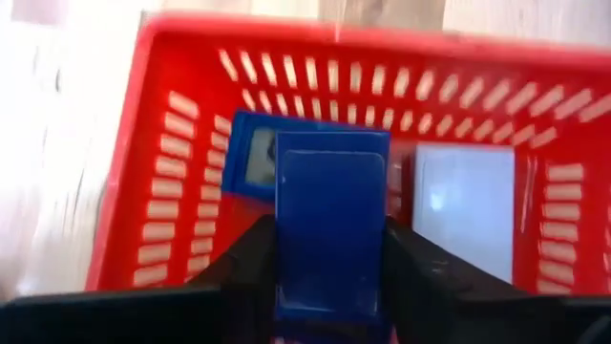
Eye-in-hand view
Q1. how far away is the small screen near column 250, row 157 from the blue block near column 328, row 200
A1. 1.7 in

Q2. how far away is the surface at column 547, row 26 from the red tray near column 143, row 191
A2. 6.4 in

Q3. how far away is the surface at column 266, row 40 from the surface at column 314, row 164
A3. 1.4 in

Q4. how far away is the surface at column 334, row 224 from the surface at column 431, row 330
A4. 1.4 in

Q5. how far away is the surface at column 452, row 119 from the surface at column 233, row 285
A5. 3.4 in

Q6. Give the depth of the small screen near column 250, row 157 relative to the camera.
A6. 4.6 in

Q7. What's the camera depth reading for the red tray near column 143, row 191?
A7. 3.5 in

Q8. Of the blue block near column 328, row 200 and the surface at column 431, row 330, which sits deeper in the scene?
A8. The blue block near column 328, row 200

